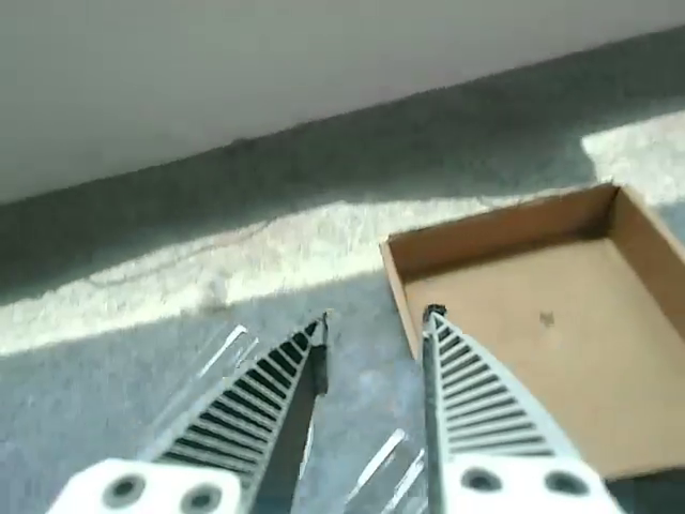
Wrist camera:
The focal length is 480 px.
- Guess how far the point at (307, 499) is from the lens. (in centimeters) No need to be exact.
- 25 cm.
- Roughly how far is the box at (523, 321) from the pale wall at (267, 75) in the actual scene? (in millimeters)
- 277 mm.
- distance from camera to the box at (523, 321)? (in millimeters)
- 287 mm.
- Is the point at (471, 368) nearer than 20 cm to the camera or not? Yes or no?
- Yes.
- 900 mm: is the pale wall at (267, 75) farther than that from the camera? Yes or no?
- No.
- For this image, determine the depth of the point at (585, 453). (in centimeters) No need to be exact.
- 24 cm.
